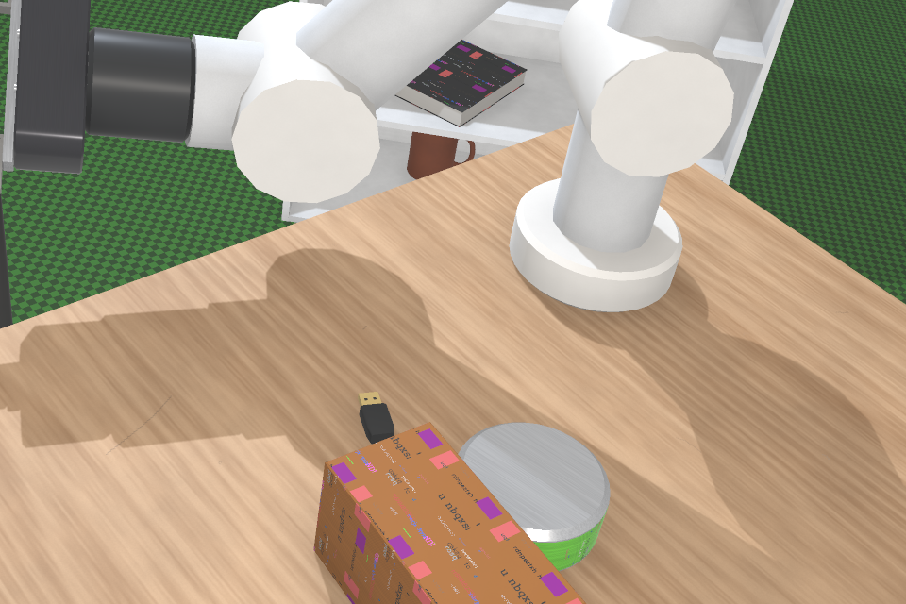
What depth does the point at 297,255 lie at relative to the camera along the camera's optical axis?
2.778ft

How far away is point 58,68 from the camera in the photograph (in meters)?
0.73

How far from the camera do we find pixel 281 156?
76.5cm

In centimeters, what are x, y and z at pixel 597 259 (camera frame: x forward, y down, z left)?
(83.6, -2.8, -9.6)

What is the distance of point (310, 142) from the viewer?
2.498ft

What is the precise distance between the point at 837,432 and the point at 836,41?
265.6 centimetres

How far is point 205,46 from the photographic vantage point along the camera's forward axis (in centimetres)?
75.5

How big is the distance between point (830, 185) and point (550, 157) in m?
1.84

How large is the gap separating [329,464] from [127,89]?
0.27m

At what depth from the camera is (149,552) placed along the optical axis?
64.3 centimetres

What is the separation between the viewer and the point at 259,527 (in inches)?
26.23

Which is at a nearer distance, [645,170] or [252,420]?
[252,420]

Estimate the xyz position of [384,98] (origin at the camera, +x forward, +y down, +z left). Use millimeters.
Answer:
(772, -124, 42)

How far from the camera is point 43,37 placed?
73.0cm

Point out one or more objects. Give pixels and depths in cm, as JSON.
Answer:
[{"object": "can", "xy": [544, 486], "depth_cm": 67.2}]

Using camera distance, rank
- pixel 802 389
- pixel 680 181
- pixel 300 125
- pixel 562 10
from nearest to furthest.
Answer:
pixel 300 125
pixel 802 389
pixel 680 181
pixel 562 10

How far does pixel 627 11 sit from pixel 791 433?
0.28 m

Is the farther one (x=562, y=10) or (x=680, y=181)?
(x=562, y=10)
